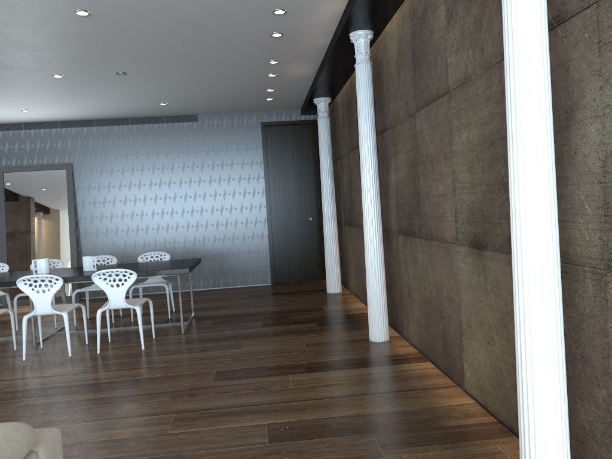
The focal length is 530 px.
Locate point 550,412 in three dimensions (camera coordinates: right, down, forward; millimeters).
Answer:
(939, 704, 2038)

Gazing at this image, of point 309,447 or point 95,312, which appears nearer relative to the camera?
point 309,447

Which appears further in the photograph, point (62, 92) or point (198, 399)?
point (62, 92)

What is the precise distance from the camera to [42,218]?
8745mm

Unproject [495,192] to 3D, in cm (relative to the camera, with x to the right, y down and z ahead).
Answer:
(104, -21, 291)

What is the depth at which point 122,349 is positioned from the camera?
17.5 feet

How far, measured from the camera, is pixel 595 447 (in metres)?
2.16

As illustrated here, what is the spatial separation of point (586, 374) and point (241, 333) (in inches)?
157

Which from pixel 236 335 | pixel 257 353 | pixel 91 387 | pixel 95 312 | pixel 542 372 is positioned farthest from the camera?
pixel 95 312

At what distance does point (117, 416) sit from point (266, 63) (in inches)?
165

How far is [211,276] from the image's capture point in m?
9.13

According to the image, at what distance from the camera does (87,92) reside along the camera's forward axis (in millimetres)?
6995

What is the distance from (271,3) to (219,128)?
4.85m

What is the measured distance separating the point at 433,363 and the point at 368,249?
1.25 metres

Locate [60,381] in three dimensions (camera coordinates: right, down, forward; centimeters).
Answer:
(-205, 126, 441)

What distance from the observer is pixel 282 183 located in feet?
30.4

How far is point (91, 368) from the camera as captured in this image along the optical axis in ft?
15.5

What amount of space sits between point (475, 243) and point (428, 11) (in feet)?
5.68

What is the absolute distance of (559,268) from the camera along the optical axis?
2044 millimetres

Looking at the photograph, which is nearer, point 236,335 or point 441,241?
point 441,241

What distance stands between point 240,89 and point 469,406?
5.42m

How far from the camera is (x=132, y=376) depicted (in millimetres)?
4414

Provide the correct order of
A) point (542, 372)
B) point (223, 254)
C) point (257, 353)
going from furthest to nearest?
point (223, 254) → point (257, 353) → point (542, 372)
